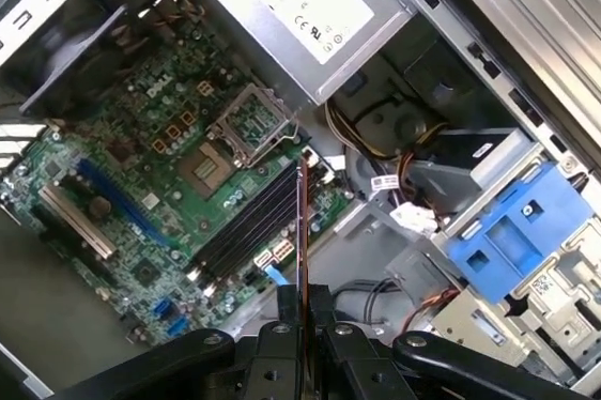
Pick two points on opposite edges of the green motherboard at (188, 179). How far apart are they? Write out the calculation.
Physical size ≈ 24.6 cm
Edges: (84, 278), (274, 99)
Size in the image = √((274 - 84)² + (278 - 99)²) = 261 px
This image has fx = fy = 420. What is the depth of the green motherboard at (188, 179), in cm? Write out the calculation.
Distance from the camera = focal length × physical size / size in the image = 420 × 24.6 / 261 = 39.6 cm
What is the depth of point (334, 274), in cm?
42.2
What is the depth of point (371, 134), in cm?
40.3
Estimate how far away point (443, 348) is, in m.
0.10
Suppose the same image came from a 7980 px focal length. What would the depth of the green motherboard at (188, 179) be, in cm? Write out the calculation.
Distance from the camera = focal length × physical size / size in the image = 7980 × 24.6 / 261 = 752.1 cm
